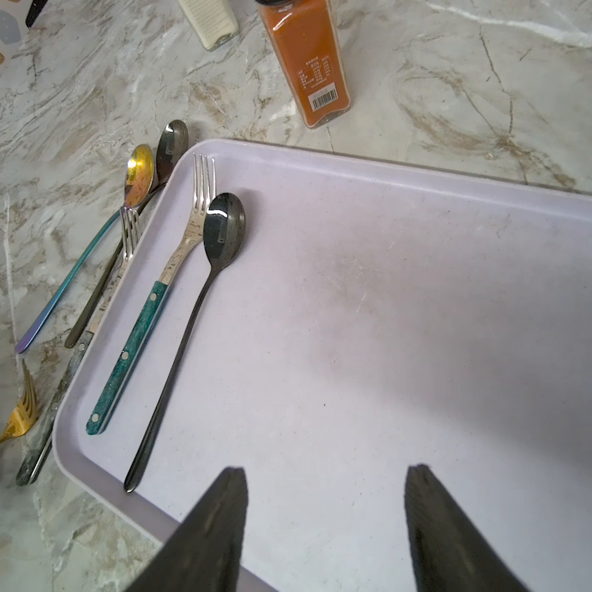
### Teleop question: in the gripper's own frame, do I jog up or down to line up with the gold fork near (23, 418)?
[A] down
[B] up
A

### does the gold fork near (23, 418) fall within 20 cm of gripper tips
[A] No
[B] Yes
A

